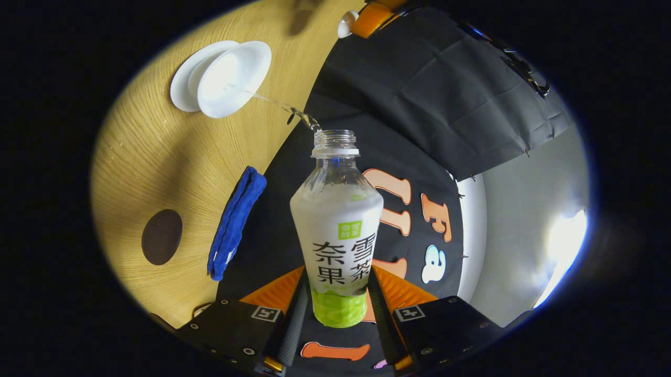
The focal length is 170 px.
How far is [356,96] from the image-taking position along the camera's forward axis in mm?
741

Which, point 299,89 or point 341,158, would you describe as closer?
point 341,158

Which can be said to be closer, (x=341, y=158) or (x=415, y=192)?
(x=341, y=158)

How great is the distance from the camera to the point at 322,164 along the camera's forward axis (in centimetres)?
9.1

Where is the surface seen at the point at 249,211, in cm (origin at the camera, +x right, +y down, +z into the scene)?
(-28.3, 7.0, 49.4)

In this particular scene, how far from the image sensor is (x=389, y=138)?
824mm

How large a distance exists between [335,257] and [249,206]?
0.428 metres

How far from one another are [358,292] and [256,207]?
0.496 m

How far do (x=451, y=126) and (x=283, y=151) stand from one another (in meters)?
0.954

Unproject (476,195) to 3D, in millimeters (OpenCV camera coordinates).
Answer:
(1386, 23, 1242)

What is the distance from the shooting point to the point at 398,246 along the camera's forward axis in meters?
0.605

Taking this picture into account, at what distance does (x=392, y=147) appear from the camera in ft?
2.665

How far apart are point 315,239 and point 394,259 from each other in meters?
0.606

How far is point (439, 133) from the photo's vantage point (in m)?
0.836

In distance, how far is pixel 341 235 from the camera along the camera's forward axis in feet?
0.260

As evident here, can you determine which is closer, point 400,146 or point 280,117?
point 280,117

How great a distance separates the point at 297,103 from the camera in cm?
47.7
